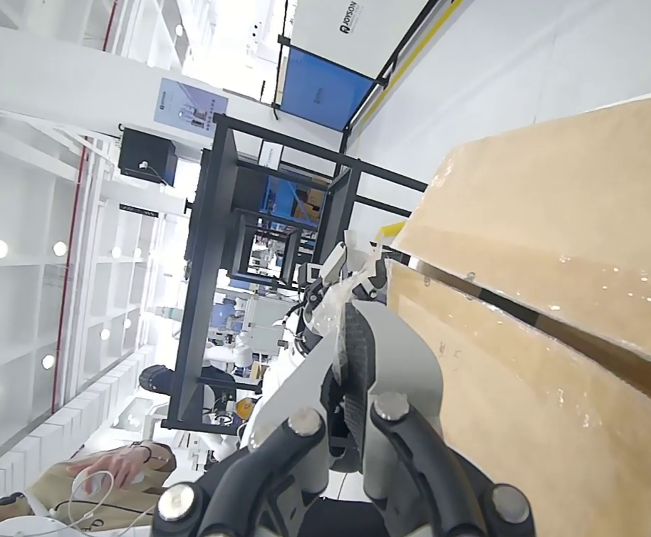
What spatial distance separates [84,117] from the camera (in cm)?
333.8

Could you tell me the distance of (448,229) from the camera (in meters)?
0.307

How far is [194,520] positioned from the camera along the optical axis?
2.47 inches

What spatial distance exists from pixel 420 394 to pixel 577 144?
19.7cm

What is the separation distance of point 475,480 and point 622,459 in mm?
117

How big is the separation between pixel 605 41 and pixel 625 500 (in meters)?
1.330

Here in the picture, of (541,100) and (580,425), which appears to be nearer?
(580,425)

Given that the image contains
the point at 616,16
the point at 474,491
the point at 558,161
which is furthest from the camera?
the point at 616,16

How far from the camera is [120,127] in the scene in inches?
134.03

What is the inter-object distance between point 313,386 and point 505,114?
1561 mm

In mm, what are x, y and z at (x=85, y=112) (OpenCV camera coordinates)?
(-2174, -1397, 3330)

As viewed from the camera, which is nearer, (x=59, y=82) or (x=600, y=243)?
(x=600, y=243)

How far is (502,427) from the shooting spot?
0.644 ft

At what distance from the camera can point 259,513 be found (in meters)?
0.063

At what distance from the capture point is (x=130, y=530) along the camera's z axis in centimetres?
46.3

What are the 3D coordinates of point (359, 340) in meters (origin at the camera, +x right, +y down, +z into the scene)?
(0.010, 0.023, 0.105)

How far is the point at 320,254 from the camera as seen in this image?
1.113m

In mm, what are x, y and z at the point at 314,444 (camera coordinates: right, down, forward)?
(-3, 39, 74)

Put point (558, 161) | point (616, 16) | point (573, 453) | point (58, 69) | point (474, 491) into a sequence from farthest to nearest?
point (58, 69) → point (616, 16) → point (558, 161) → point (573, 453) → point (474, 491)

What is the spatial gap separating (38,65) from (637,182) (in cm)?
440.3

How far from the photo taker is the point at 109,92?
333.9cm

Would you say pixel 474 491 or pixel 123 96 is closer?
pixel 474 491

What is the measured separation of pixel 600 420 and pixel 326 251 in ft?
3.011
